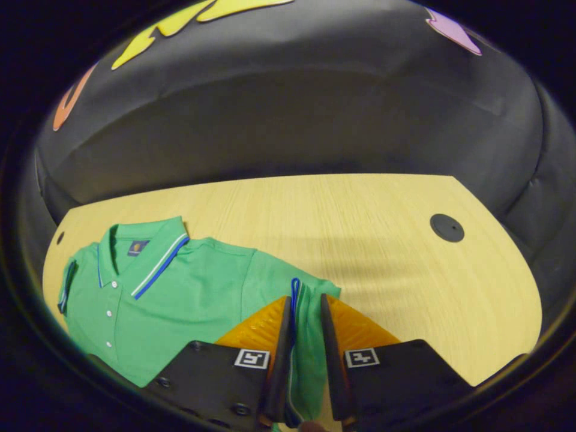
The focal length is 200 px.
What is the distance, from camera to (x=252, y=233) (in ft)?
0.685

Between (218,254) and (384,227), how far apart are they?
0.187m

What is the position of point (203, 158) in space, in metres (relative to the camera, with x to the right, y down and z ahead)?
(-0.143, -0.109, 0.292)

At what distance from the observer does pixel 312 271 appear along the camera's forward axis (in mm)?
165

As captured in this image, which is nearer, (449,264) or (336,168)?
(449,264)

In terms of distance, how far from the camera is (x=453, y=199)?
9.29 inches

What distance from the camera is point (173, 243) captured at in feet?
0.661

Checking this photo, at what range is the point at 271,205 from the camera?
0.816 feet

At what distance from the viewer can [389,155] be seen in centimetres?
29.6

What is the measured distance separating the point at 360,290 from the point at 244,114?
11.37 inches

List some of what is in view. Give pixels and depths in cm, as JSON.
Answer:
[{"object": "light wooden table", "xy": [400, 252], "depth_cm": 17.0}, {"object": "green polo shirt", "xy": [178, 294], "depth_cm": 15.9}]

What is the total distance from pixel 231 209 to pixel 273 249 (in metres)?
0.095

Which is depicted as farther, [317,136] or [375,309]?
[317,136]

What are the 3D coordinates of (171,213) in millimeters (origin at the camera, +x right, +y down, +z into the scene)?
(-174, -5, 251)

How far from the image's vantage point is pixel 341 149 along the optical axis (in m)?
0.293

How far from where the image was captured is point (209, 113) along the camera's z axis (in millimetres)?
233

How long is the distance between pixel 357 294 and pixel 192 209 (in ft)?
0.789

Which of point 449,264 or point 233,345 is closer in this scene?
point 233,345
